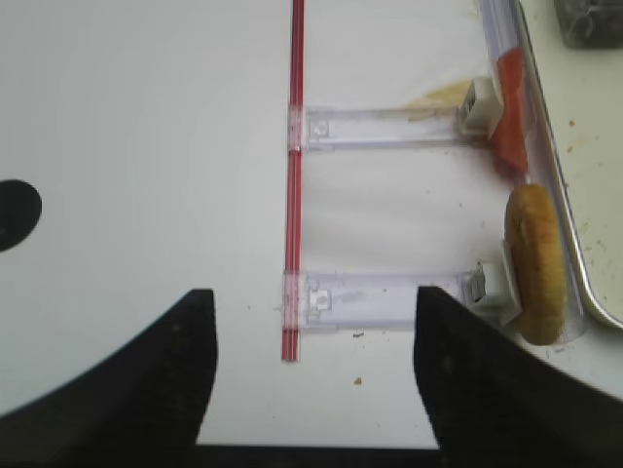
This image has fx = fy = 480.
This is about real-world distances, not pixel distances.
<question>How far is point (19, 310) to point (364, 21)?</question>
<answer>Around 35.5 centimetres.</answer>
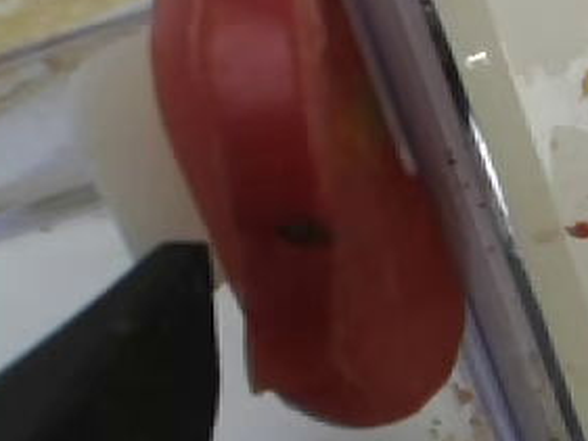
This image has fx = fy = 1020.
<question>How far is point (302, 174) to point (107, 366)?</question>
<answer>Around 4.9 centimetres.</answer>
